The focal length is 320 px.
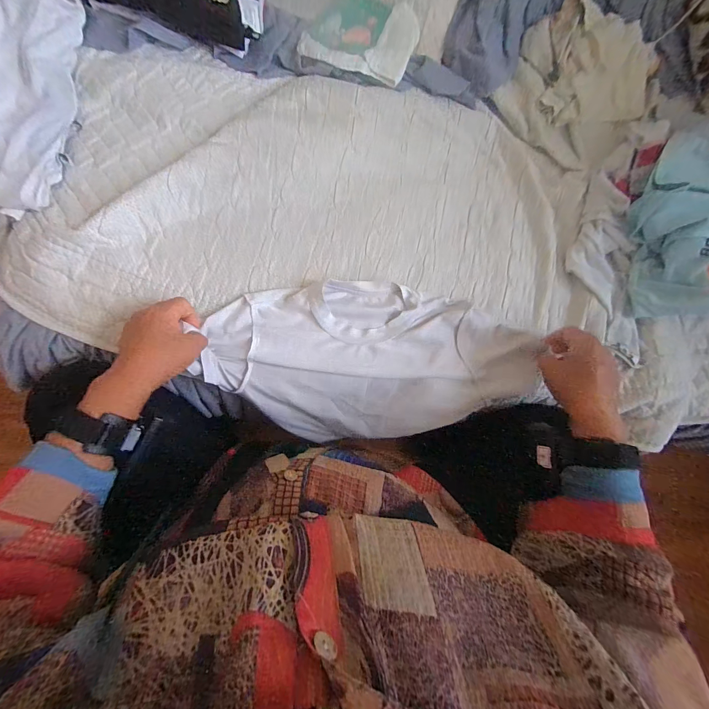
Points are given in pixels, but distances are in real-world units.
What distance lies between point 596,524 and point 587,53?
0.743 meters

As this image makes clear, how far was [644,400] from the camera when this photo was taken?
450 millimetres

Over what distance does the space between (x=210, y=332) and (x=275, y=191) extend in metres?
0.226

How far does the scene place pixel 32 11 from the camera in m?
0.427

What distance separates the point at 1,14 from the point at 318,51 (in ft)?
1.353

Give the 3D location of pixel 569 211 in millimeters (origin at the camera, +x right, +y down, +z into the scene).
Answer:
(341, -226, 504)

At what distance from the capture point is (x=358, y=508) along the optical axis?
30.1cm

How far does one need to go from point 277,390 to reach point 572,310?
1.453 ft

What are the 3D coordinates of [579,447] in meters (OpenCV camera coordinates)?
(0.239, 0.098, 0.337)

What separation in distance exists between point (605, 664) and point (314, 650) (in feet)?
0.558

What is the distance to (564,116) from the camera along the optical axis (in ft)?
1.792

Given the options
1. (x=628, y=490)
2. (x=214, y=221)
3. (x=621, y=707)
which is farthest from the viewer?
(x=214, y=221)

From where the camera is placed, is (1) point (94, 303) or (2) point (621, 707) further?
(1) point (94, 303)

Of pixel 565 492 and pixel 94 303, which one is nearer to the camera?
pixel 565 492

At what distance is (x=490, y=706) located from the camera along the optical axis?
0.170 meters

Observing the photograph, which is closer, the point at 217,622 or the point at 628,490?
the point at 217,622

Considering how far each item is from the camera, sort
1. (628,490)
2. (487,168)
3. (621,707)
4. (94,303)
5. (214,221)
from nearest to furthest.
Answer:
(621,707), (628,490), (94,303), (214,221), (487,168)

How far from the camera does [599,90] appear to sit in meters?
0.552

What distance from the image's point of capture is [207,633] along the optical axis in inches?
7.26

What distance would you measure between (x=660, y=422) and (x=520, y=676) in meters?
0.442

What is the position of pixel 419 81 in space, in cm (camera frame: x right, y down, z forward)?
(9.9, -41.7, 48.6)

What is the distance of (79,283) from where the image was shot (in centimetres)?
39.2

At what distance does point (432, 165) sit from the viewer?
19.68 inches
